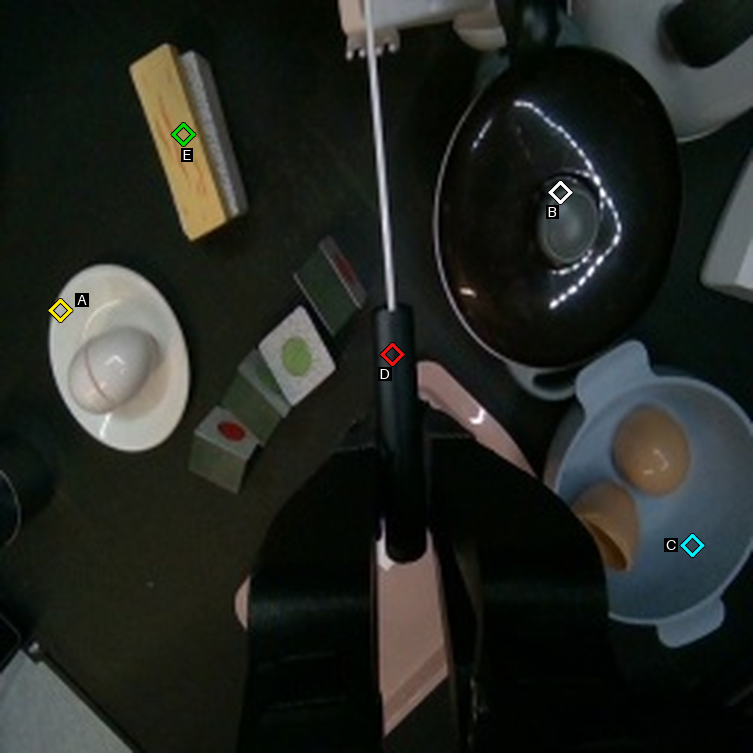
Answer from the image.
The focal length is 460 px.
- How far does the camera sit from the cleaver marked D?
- 113 mm.
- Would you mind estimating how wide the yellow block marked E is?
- 41 mm.
